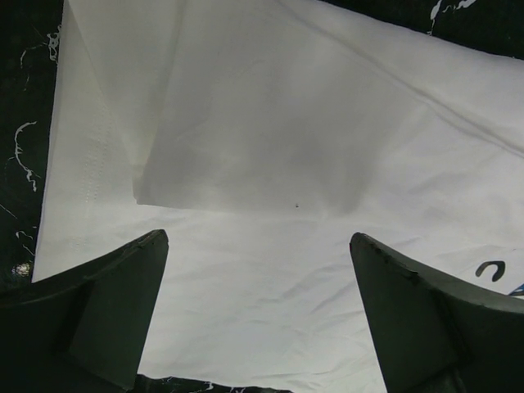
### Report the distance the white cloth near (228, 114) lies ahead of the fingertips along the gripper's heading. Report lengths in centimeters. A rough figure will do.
4 centimeters

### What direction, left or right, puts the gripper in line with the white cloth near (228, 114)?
left

